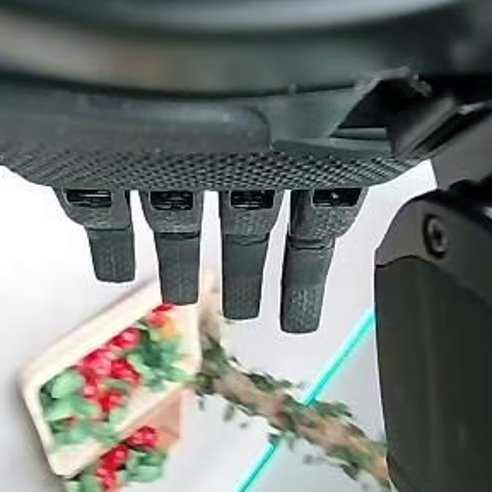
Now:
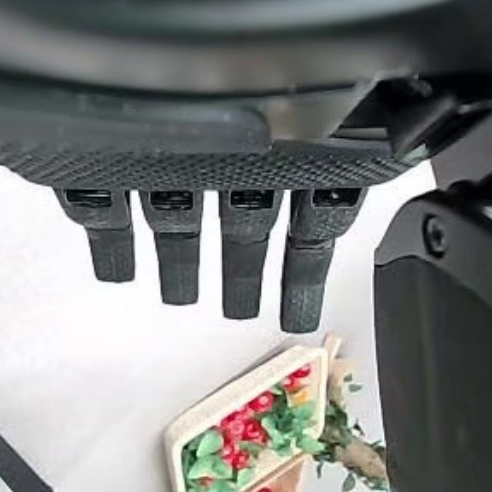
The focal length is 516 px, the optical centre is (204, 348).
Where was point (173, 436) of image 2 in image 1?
[27, 378]
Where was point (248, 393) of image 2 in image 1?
[110, 329]
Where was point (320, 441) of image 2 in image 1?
[198, 375]
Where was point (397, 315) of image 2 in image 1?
on the gripper
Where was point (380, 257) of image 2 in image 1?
on the gripper
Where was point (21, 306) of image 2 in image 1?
out of view
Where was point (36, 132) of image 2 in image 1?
on the gripper
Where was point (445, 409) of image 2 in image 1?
on the gripper
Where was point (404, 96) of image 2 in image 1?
on the gripper
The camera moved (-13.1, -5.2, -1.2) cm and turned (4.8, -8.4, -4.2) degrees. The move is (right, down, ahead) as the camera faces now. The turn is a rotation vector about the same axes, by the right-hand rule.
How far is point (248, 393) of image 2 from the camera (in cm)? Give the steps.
Match in image 1: (110, 329)
Lens distortion: small
With the camera's turn undone = (110, 329) rotated by (-4.8, 8.4, 4.2) degrees = (187, 368)
Shift in x = 187 - 248 = -61 px
Pixels from centre = 187 - 204 = -17 px
Depth = (focal length · move right - pixels from centre · move ahead) / shift = (516 · (-13.1) - (-17) · (-1.2)) / (-61) = (-6759.6 - 20.4) / (-61) = -6780 / (-61) = 111.1 cm
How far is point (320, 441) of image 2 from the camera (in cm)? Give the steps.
Match in image 1: (198, 375)
Lens distortion: small
With the camera's turn undone = (198, 375) rotated by (-4.8, 8.4, 4.2) degrees = (271, 421)
Shift in x = 271 - 320 = -49 px
Pixels from centre = 271 - 204 = 67 px
Depth = (focal length · move right - pixels from centre · move ahead) / shift = (516 · (-13.1) - 67 · (-1.2)) / (-49) = (-6759.6 - (-80.4)) / (-49) = -6679.2 / (-49) = 136.3 cm
